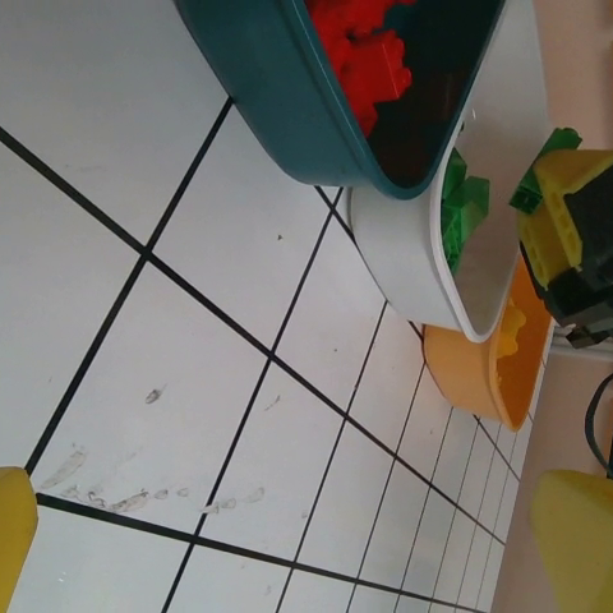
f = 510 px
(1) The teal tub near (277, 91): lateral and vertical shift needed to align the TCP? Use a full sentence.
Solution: The alignment correction needed for the teal tub near (277, 91) in the gripper's frame is 0.001 m left and 0.060 m up.
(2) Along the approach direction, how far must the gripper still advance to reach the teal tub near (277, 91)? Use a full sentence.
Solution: The approach depth from the fingertips to the teal tub near (277, 91) is about 0.160 m.
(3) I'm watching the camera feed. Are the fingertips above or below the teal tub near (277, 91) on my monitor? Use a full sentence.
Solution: In the photo, the fingertips are below the teal tub near (277, 91).
